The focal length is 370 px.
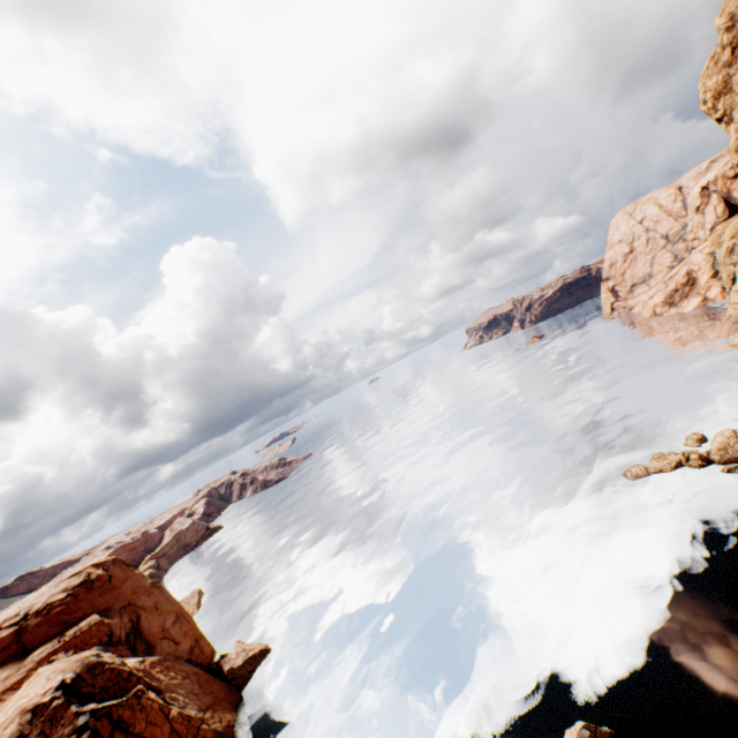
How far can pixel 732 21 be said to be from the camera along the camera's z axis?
20.4 meters

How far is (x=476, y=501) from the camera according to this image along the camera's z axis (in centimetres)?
5266

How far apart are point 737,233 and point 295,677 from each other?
97369mm

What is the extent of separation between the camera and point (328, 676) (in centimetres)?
3612

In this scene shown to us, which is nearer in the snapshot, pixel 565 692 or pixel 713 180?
pixel 565 692

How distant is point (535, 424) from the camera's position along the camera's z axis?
67062 mm

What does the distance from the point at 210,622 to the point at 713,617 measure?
65.5 m

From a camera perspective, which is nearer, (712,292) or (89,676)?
(89,676)

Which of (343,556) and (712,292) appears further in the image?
(712,292)

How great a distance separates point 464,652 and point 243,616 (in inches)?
1563

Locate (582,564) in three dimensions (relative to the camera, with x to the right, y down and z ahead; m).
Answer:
(19.06, 17.41, 32.88)

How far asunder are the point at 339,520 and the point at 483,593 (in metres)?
41.3

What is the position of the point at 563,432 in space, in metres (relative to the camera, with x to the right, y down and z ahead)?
(30.75, 10.13, 58.41)

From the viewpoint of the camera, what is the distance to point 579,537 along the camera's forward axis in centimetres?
3606

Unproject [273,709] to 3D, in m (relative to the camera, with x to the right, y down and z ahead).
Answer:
(-9.19, 32.93, 35.66)

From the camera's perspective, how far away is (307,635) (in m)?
43.8

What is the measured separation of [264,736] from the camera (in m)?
33.3

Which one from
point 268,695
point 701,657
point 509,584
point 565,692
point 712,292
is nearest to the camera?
point 701,657

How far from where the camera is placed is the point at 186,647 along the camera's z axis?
153ft

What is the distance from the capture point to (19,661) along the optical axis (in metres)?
35.9

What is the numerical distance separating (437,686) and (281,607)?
3126cm

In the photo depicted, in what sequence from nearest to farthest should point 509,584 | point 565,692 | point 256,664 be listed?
point 565,692
point 509,584
point 256,664

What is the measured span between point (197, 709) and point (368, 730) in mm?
18371
